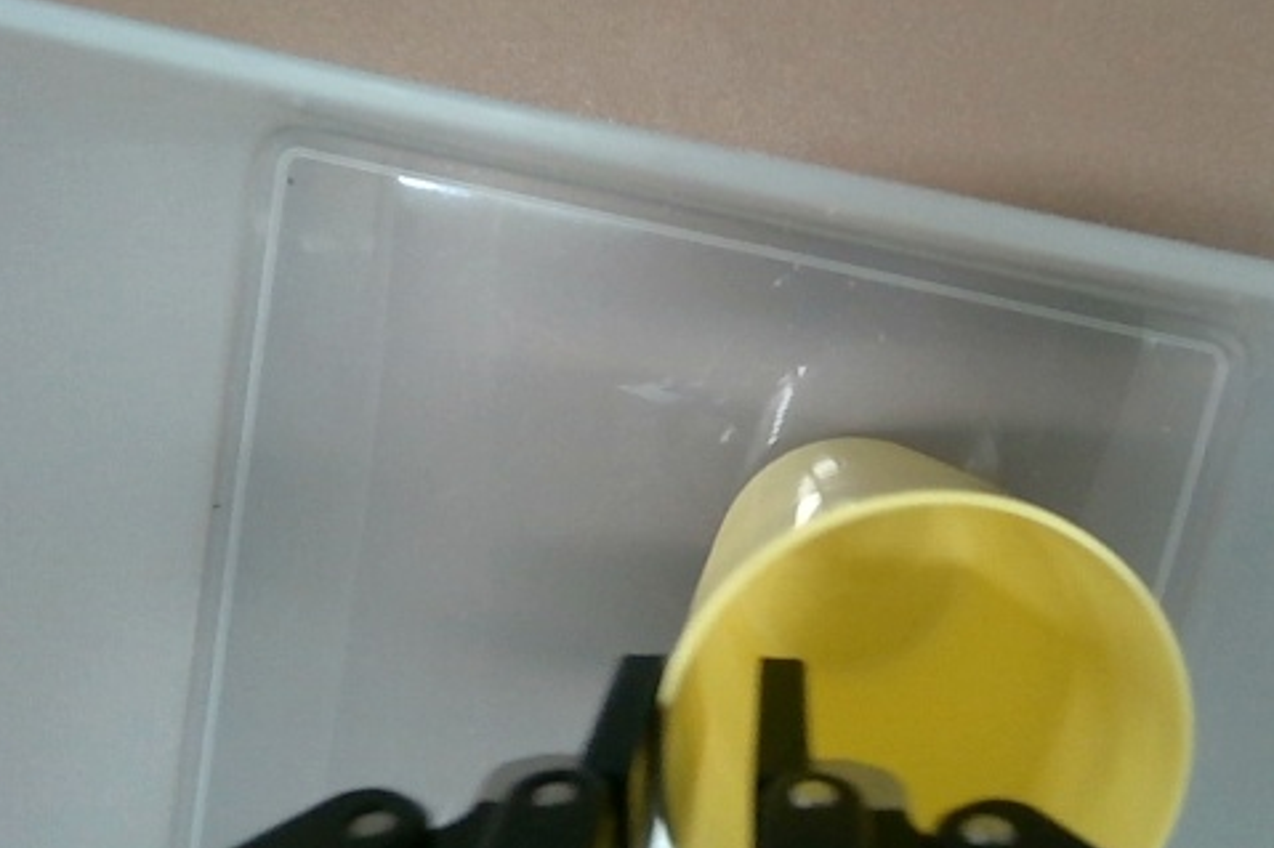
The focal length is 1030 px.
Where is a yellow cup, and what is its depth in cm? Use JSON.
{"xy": [988, 655], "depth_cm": 20.0}
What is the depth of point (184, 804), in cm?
24.6
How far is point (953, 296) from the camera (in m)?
0.222
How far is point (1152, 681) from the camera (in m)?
0.144
